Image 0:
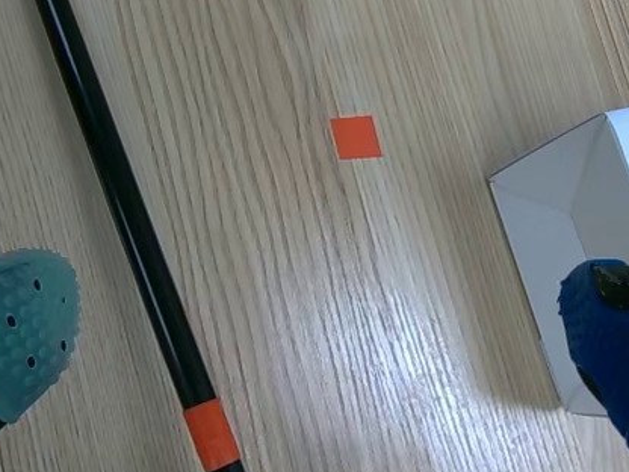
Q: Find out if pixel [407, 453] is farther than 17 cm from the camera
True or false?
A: true
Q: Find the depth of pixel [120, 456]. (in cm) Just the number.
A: 20.6
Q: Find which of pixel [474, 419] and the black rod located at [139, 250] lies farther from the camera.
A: pixel [474, 419]
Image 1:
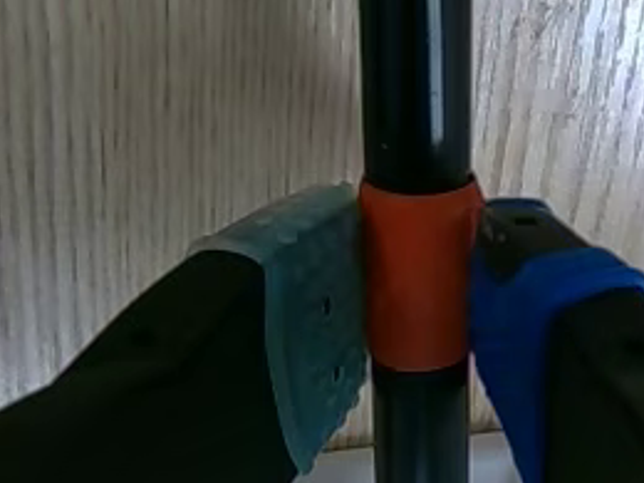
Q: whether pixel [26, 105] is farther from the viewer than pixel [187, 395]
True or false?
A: true
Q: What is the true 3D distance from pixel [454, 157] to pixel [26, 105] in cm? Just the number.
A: 5.6
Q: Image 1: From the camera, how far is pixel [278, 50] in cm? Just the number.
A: 12.5
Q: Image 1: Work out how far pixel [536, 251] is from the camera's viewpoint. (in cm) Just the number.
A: 9.0
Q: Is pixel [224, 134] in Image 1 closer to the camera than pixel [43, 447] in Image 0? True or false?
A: true
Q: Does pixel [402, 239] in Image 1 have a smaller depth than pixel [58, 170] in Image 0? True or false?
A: true
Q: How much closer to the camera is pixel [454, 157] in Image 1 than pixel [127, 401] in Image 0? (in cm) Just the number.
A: 11.3
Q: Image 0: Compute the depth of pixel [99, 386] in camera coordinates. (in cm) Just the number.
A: 20.9
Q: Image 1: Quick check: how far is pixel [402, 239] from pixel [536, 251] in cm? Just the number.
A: 1.5
